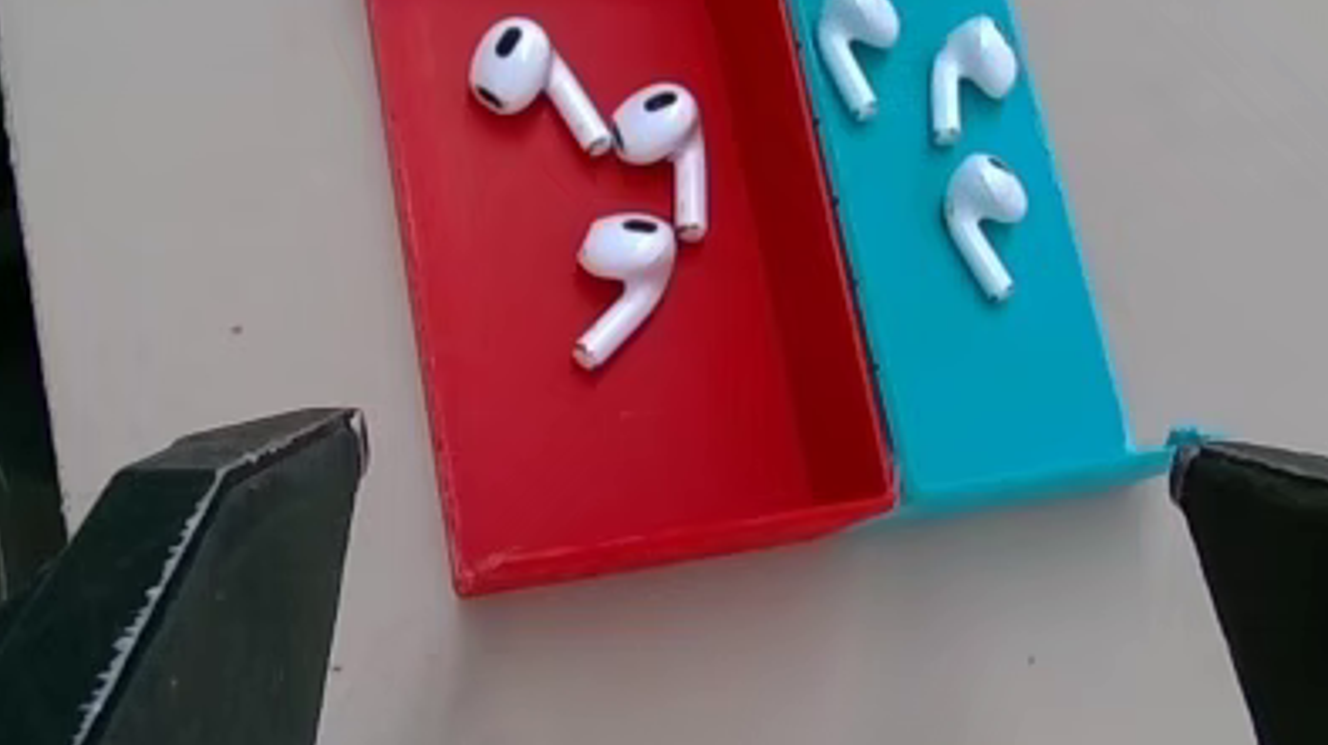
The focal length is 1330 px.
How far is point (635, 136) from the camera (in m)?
0.262
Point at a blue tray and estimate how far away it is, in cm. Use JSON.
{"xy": [999, 392], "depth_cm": 28.0}
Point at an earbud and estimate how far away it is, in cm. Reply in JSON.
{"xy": [625, 251], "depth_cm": 25.1}
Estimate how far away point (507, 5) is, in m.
0.271
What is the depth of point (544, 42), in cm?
25.8
